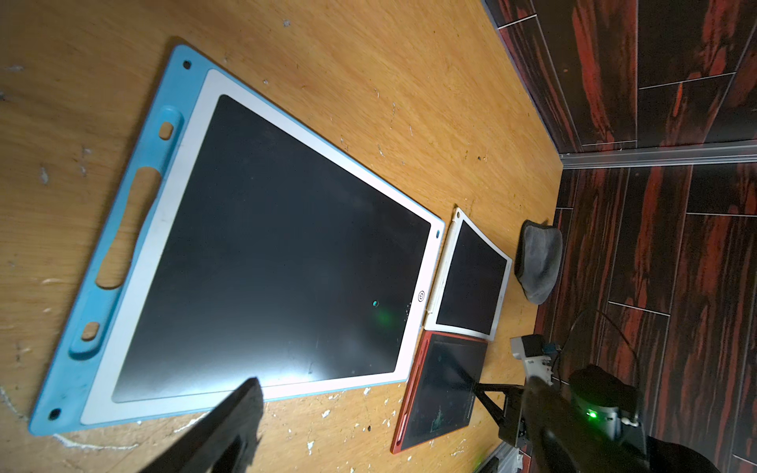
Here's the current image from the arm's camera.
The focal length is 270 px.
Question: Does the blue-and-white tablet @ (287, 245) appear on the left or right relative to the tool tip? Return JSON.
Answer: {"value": "left"}

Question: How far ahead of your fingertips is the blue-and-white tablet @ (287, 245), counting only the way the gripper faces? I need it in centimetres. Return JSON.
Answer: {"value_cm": 11.4}

